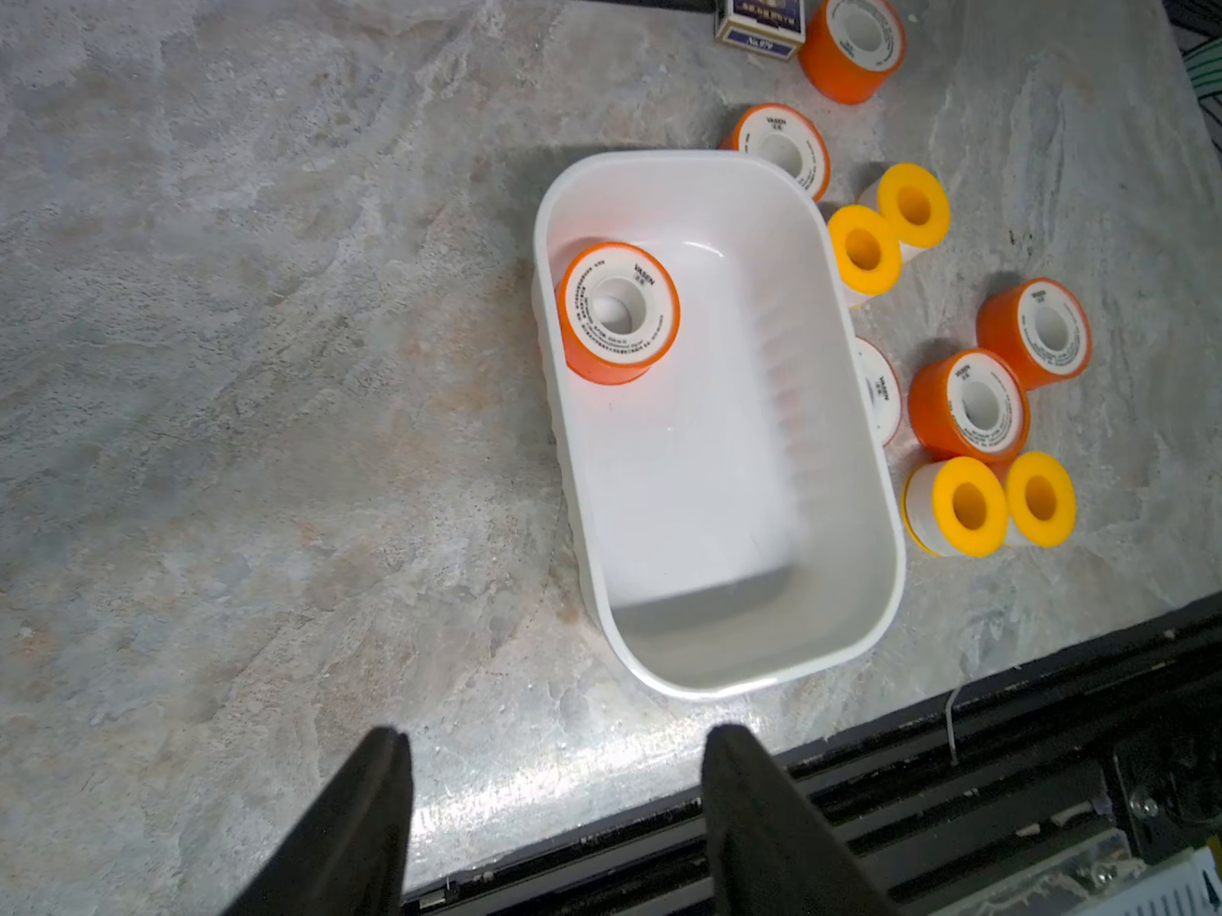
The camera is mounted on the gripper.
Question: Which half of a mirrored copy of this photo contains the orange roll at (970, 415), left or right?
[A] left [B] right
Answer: A

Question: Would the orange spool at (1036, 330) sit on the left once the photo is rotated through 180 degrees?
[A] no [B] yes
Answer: B

